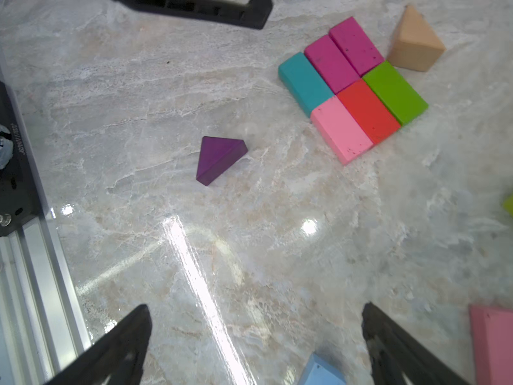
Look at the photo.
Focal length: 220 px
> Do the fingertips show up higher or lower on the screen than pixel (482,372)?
higher
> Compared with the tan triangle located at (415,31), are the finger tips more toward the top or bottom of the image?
bottom
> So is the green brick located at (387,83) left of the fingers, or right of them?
right
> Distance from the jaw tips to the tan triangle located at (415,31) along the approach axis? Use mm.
181 millimeters
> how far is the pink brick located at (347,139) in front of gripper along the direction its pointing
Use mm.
144 millimeters
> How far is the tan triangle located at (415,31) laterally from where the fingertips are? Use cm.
right by 14.4 centimeters
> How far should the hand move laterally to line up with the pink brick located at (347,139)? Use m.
right by 0.082 meters
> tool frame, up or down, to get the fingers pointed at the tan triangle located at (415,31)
up
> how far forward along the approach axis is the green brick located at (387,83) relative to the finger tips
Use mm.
172 millimeters
